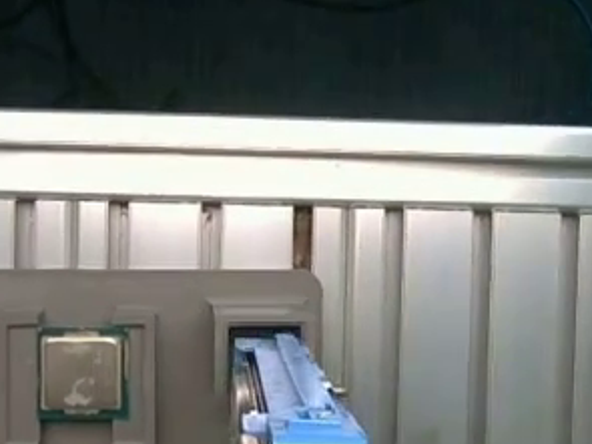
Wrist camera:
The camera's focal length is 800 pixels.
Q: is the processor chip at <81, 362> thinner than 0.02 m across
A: no
